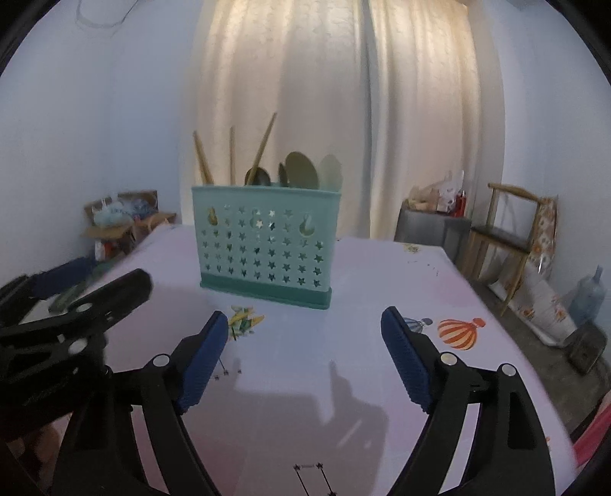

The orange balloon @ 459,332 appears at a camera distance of 10.1in.
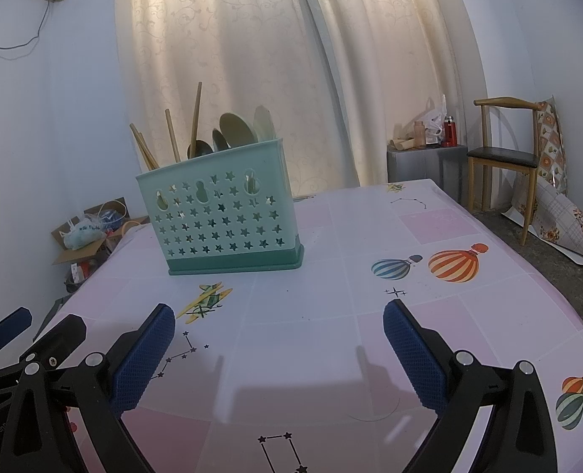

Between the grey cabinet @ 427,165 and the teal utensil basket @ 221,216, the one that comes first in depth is the teal utensil basket.
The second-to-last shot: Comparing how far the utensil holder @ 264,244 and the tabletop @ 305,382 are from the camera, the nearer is the tabletop.
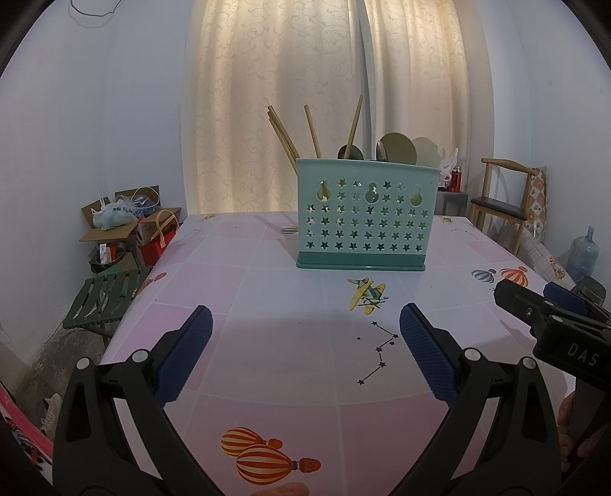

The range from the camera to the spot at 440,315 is 8.6in.
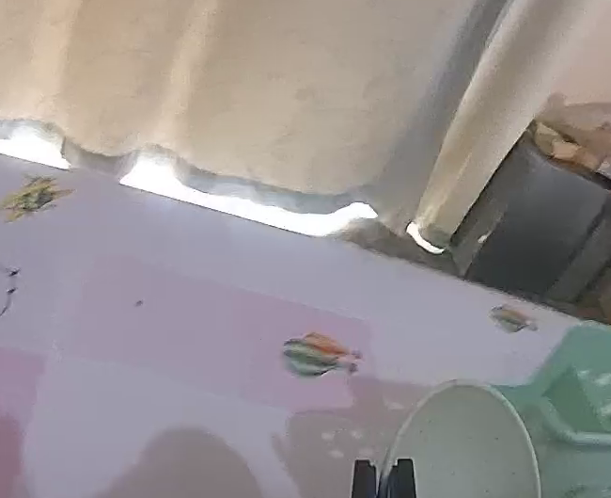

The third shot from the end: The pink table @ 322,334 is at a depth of 7.7in.
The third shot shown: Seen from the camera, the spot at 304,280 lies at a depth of 11.4in.
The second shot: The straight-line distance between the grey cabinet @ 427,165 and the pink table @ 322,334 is 55.2in.
